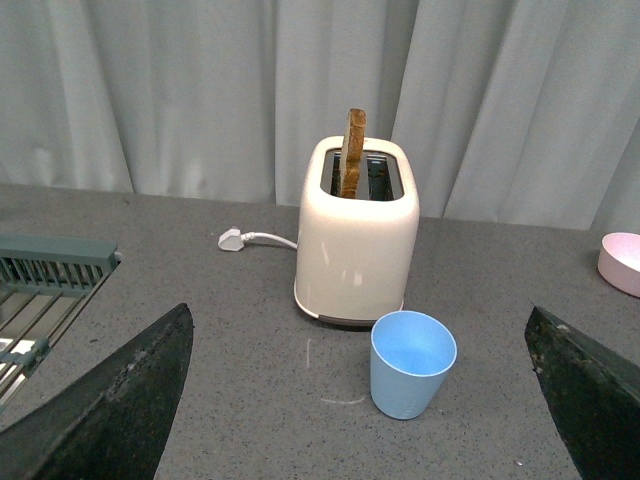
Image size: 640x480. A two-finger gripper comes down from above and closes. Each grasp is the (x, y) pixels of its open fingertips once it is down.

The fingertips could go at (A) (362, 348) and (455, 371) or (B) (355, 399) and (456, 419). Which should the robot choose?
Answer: A

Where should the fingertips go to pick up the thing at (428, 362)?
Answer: [[363, 346], [455, 376]]

